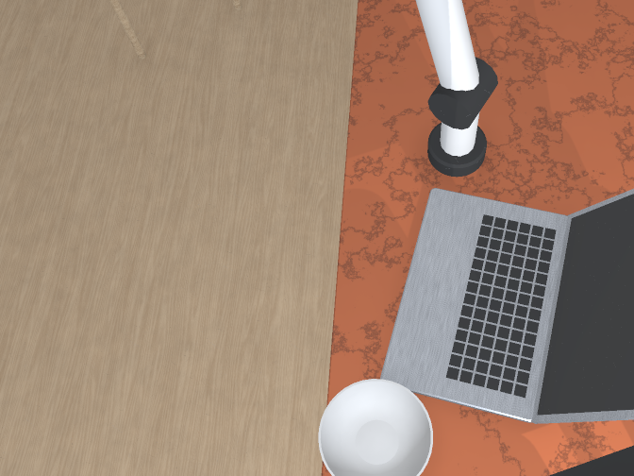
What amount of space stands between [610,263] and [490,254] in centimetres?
18.3

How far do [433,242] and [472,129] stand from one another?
7.02 inches

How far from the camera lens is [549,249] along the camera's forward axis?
1057mm

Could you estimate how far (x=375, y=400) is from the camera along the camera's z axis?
3.248 feet

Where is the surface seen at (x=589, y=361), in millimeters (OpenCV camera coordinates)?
(349, 158, 901)

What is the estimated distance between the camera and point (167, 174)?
2.31 metres

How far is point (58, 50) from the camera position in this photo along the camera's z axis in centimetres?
258.1

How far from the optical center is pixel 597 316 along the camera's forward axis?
92.1 centimetres

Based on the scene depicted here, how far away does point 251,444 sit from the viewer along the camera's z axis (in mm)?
1918

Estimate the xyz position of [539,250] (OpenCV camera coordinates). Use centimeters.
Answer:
(33.3, 1.9, 105.9)

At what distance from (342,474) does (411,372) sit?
0.17 meters

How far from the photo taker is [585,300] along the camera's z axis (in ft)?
3.14

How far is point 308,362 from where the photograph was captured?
1.99 m

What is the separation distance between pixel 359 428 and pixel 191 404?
42.90 inches

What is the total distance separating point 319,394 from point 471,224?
99.8 cm

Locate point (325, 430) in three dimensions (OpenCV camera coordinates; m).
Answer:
(0.011, 0.257, 0.958)

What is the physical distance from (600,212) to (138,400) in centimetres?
142.9

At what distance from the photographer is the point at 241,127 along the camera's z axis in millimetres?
2354
